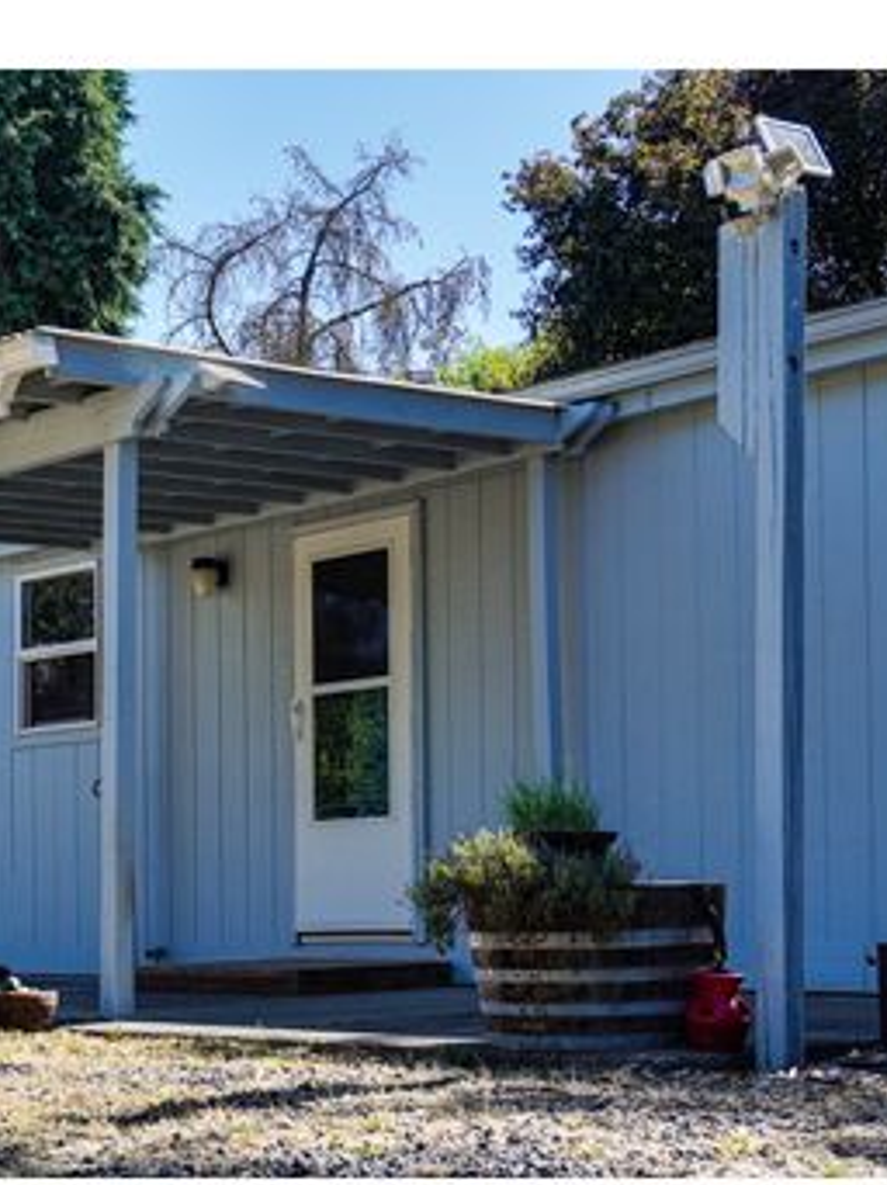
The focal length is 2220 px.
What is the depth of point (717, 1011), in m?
5.922
